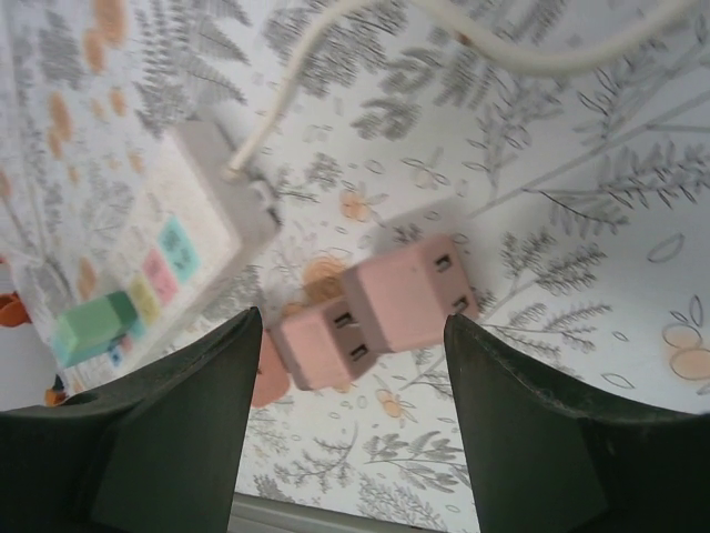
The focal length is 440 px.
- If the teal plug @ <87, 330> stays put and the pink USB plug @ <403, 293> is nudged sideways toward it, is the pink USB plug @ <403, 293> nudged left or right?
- Left
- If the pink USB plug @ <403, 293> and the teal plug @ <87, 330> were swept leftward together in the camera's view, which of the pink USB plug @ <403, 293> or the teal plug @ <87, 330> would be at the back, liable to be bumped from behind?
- The pink USB plug
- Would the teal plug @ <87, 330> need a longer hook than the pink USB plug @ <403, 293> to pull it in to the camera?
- Yes
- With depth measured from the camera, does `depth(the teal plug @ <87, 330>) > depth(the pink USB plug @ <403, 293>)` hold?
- Yes
